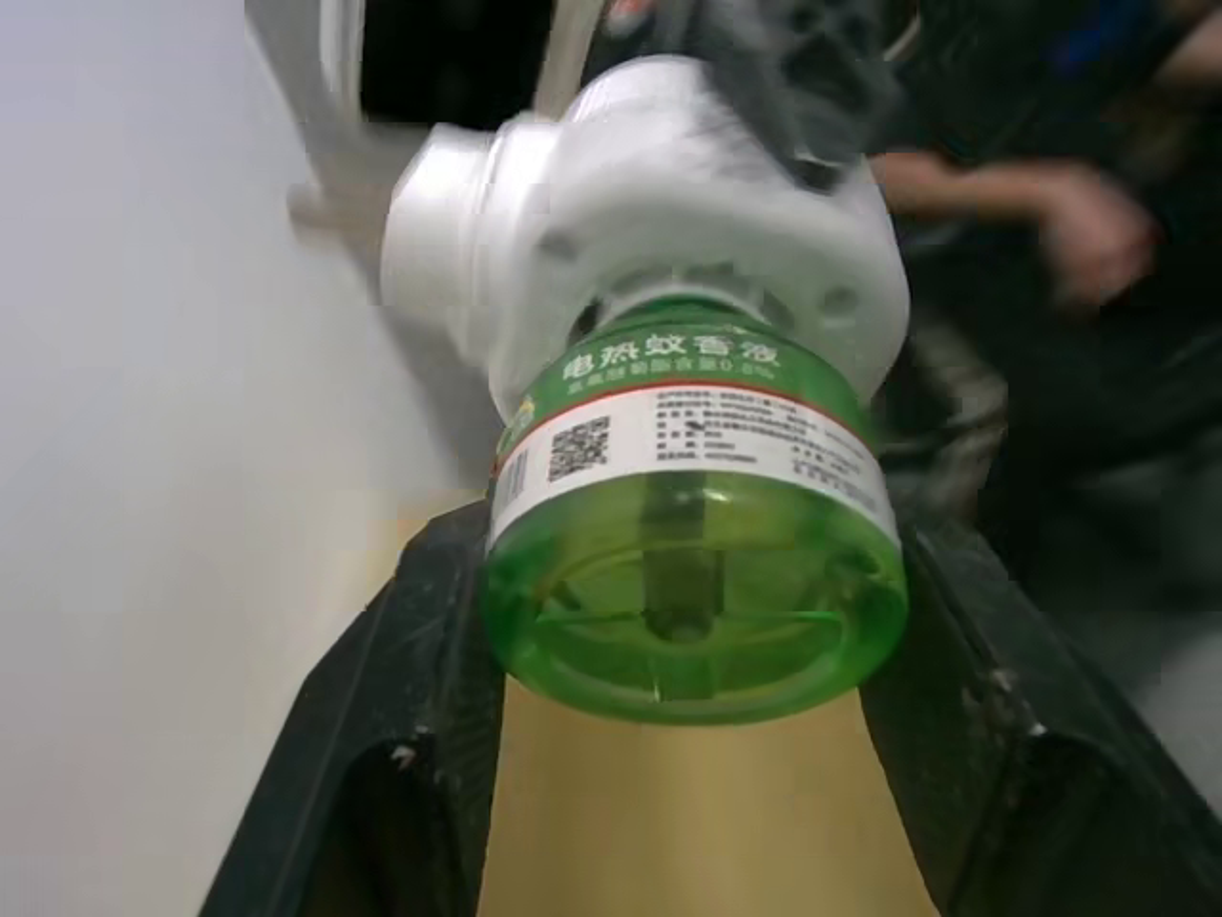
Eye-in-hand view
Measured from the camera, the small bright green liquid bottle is 3 inches away.
